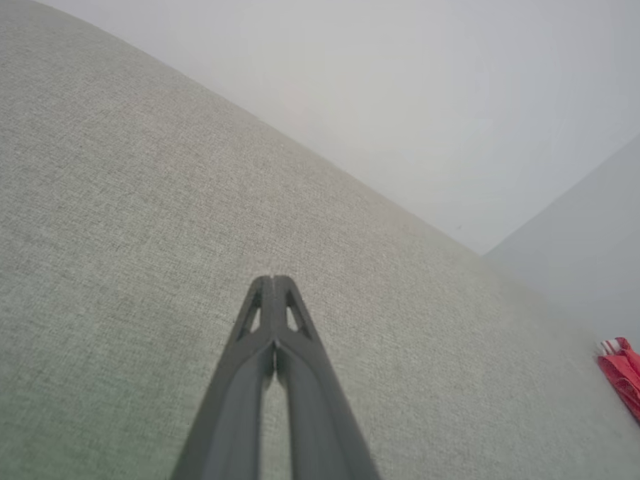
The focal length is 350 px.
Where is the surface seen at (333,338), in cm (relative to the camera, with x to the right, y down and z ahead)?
(0.8, 5.8, 21.0)

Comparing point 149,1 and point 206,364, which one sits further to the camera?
point 149,1

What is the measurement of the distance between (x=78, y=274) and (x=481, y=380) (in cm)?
26.4

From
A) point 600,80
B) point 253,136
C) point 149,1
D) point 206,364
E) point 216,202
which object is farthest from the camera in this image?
point 600,80

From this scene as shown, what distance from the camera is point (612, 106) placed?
60.1 cm

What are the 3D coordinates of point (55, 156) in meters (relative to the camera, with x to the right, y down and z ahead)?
(-0.151, -0.048, 0.179)

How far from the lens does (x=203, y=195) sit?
8.88 inches

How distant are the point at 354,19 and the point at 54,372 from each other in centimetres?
54.9

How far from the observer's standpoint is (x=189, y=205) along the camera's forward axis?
0.21 metres

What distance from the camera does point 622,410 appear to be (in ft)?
1.17

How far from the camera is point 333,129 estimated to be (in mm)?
609

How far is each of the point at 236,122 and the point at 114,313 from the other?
0.747ft

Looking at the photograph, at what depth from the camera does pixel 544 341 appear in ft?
1.16

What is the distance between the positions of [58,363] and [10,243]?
6.1 cm

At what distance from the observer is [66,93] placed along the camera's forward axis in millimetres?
220

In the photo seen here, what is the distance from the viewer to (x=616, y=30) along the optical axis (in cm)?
52.6

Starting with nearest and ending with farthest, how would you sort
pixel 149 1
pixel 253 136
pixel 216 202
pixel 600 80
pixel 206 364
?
pixel 206 364 < pixel 216 202 < pixel 253 136 < pixel 149 1 < pixel 600 80

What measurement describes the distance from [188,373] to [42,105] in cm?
19.6

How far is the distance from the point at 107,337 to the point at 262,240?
4.35 inches

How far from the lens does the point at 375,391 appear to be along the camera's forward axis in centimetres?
20.4

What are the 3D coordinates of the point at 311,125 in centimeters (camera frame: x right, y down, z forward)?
(-1.6, -20.0, 60.2)

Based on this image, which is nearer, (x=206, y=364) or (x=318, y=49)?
(x=206, y=364)

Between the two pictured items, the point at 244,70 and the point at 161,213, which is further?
the point at 244,70
